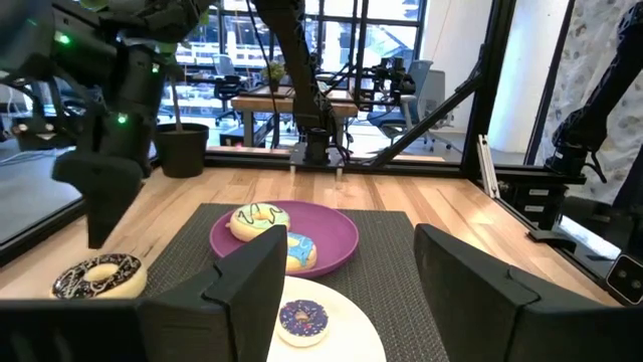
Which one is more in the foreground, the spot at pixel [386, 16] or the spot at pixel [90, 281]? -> The spot at pixel [90, 281]
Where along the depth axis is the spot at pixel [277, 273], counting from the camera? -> 3.6 inches
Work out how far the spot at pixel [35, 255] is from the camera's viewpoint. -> 15.8 inches
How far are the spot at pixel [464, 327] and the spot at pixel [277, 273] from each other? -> 1.9 inches
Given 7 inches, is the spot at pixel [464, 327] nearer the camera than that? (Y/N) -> Y
